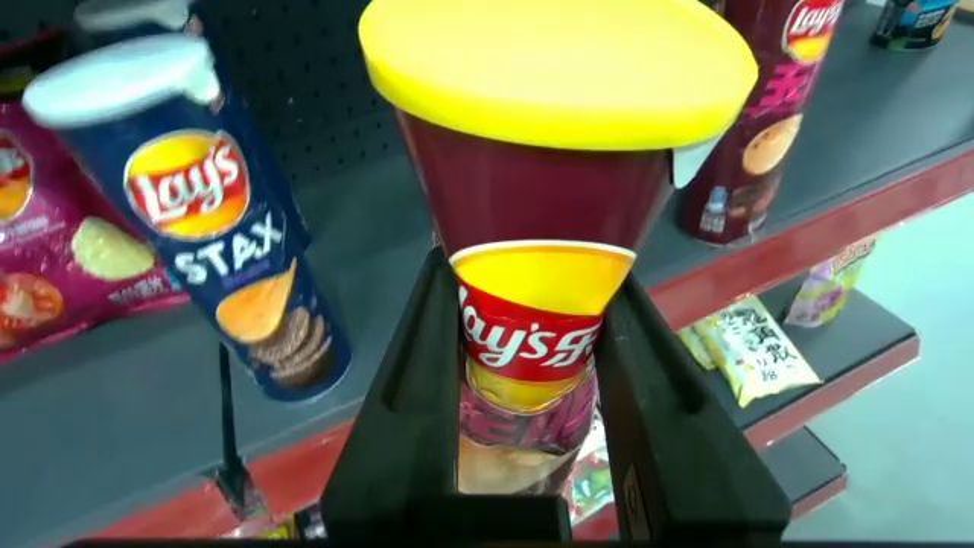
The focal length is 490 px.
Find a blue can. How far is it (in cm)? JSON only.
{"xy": [130, 101], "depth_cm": 17.9}
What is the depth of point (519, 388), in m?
0.107
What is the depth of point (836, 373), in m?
0.750
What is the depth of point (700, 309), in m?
0.359
